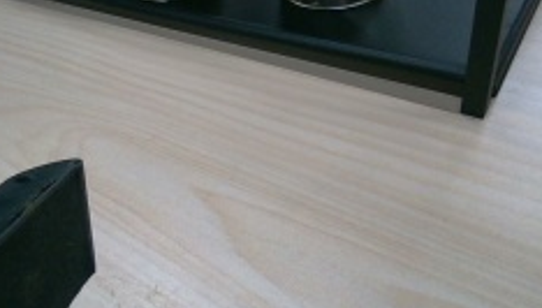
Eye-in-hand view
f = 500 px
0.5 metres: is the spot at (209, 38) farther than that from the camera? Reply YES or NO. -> NO.
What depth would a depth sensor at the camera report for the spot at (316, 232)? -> 0.18 metres.
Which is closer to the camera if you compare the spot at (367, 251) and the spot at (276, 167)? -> The spot at (367, 251).
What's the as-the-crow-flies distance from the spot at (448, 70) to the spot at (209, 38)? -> 0.14 metres.
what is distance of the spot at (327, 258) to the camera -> 0.17 metres.
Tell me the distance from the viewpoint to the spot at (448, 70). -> 0.21 metres.
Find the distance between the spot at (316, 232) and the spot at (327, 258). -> 0.01 metres.
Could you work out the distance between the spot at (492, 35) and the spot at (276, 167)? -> 0.10 metres.
